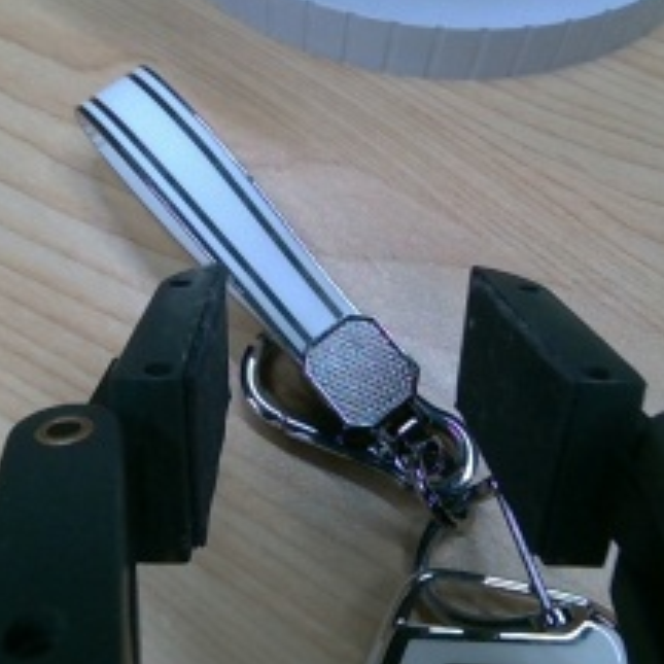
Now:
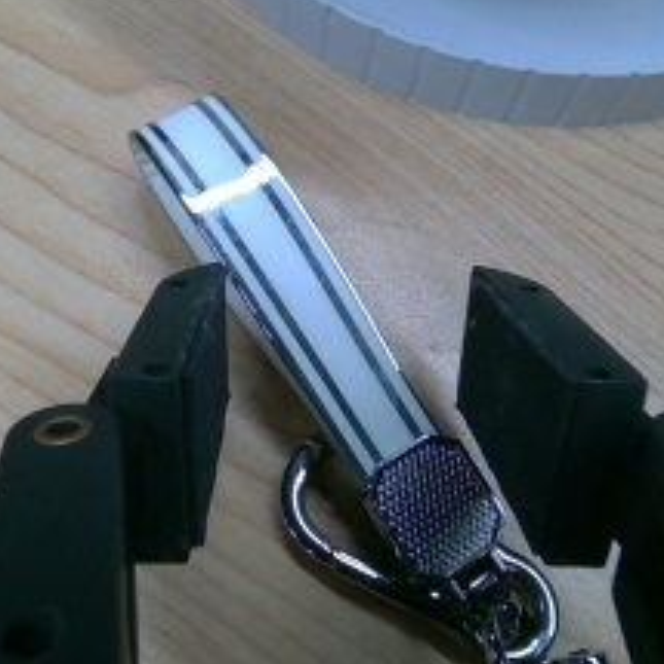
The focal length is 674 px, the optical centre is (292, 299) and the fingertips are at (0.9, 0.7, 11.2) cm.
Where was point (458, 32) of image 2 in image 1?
[378, 0]
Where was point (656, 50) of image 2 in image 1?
[545, 8]
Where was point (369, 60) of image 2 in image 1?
[306, 29]
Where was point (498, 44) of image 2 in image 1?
[409, 8]
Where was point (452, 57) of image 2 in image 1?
[373, 20]
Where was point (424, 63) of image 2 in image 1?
[351, 27]
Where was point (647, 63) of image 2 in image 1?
[538, 18]
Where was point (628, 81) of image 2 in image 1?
[523, 34]
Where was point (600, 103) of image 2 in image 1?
[503, 56]
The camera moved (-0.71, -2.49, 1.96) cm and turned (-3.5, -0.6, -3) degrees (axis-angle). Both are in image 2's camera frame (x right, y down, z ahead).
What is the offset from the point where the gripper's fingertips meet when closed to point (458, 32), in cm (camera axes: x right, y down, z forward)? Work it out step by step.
Match in image 1: (378, 0)
Lens distortion: small
Without the rotation = (378, 0) rotated by (3.5, 0.6, 3) degrees = (405, -46)
Disparity in y = -46 − 32 = -78 px
Pixels from centre = -46 − 299 = -345 px
Depth = (focal length × move down − pixels from centre × move ahead) / disparity = (674 × (-2.49) − (-345) × 1.96) / (-78) = (-1678.26 − (-676.2)) / (-78) = -1002.06 / (-78) = 12.8 cm
Right of the camera = (x − centre x) × depth / focal length = (458 − 292) × 12.8 / 674 = 3.2 cm
Down from the camera = (y − centre y) × depth / focal length = (32 − 299) × 12.8 / 674 = -5.1 cm
Offset = (right, down, depth) − fingertips = (3.2, -5.1, 12.8) − (0.9, 0.7, 11.2) = (2.3, -5.8, 1.6) cm
Between the fingers? no
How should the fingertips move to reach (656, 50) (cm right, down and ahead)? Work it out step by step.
Match in image 1: (545, 8)
Lens distortion: small
Without the rotation = (545, 8) rotated by (3.5, 0.6, 3) degrees = (577, -29)
Disparity in x = 577 − 656 = -79 px
Pixels from centre = 577 − 292 = 285 px
Depth = (focal length × move right − pixels from centre × move ahead) / disparity = (674 × (-0.71) − 285 × 1.96) / (-79) = (-478.54 − 558.6) / (-79) = -1037.14 / (-79) = 13.1 cm
Right of the camera = (x − centre x) × depth / focal length = (656 − 292) × 13.1 / 674 = 7.1 cm
Down from the camera = (y − centre y) × depth / focal length = (50 − 299) × 13.1 / 674 = -4.8 cm
Offset = (right, down, depth) − fingertips = (7.1, -4.8, 13.1) − (0.9, 0.7, 11.2) = (6.2, -5.5, 1.9) cm
Between the fingers? no
